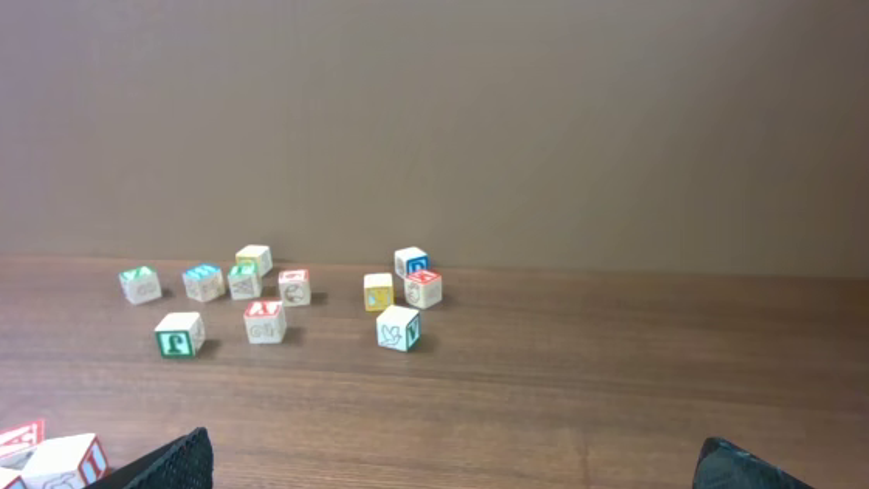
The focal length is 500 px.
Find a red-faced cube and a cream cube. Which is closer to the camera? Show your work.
Red-faced cube: pixel (67, 463), depth ≈ 30.0 cm
Cream cube: pixel (264, 311), depth ≈ 47.3 cm
Comparison: 30.0 < 47.3
Closer: red-faced cube
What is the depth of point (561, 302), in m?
0.55
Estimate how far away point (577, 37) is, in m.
0.52
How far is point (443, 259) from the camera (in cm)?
63.9
